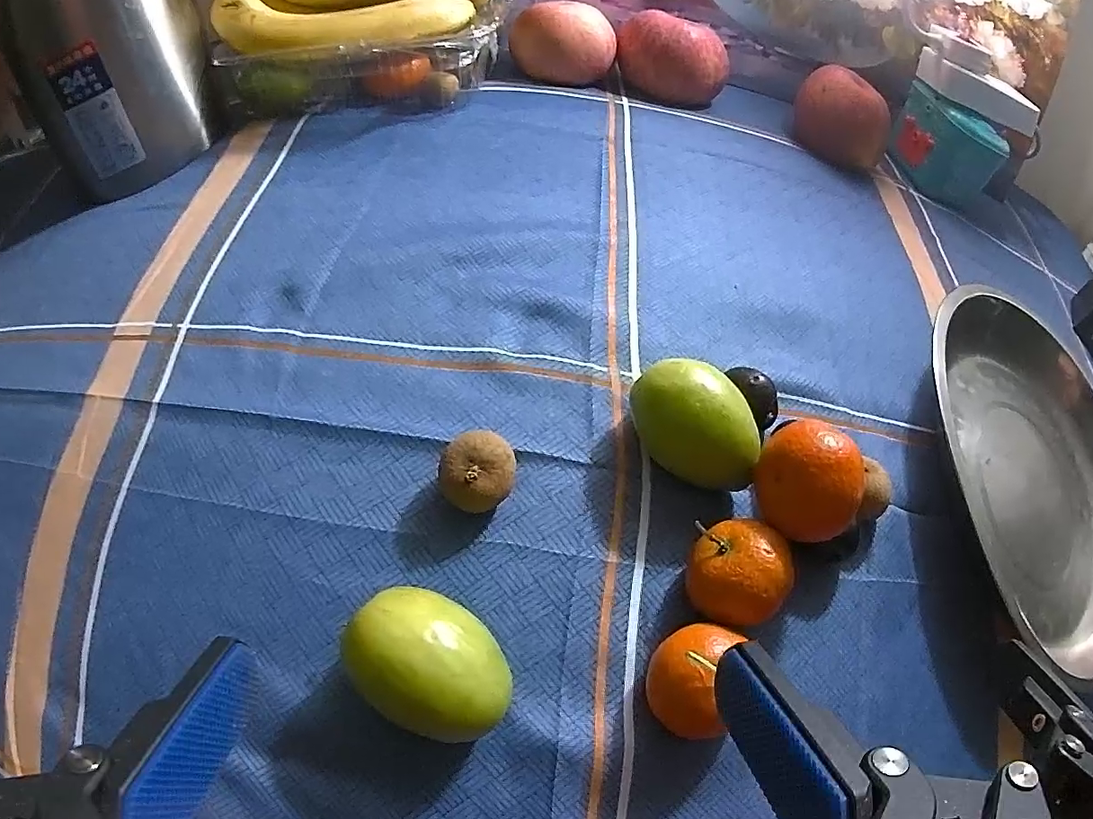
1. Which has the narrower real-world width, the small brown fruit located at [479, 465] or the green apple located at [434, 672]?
The small brown fruit.
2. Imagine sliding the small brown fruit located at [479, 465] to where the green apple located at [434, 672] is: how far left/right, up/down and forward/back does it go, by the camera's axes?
12 mm to the left / 55 mm down / 37 mm back.
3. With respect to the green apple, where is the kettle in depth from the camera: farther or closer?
Farther.
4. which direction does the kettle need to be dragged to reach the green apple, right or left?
Right.
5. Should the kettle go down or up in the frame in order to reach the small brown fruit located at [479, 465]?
Down.
